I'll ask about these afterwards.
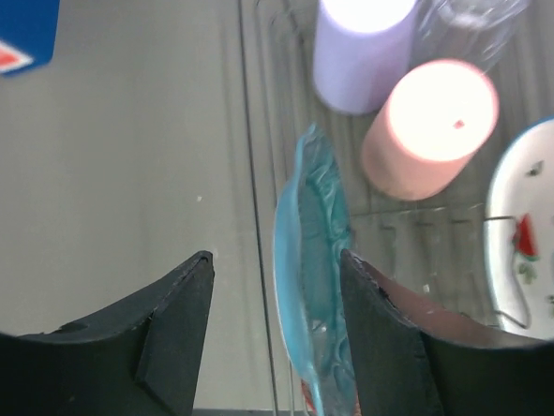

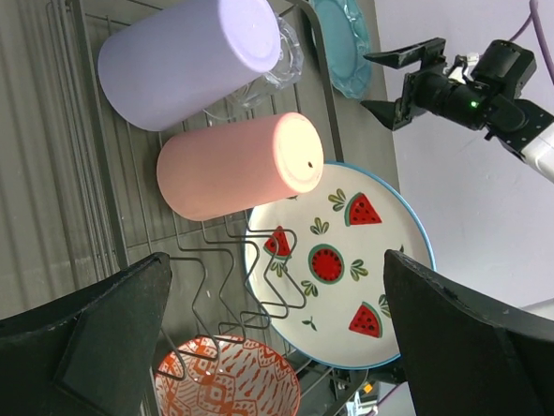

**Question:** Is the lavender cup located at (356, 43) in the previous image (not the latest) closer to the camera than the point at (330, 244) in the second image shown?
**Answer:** Yes.

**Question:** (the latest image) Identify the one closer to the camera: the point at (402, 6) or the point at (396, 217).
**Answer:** The point at (396, 217).

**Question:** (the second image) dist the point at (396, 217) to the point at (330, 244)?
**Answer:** 72 millimeters.

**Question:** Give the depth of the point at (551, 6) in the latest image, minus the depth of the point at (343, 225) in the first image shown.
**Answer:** 292 millimeters.

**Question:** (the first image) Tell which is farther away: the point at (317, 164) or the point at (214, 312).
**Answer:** The point at (214, 312).

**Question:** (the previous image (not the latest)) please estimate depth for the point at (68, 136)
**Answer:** 439 millimeters.

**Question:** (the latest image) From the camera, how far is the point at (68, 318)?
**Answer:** 80 millimeters.

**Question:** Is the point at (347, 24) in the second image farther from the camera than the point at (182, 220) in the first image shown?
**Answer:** Yes.

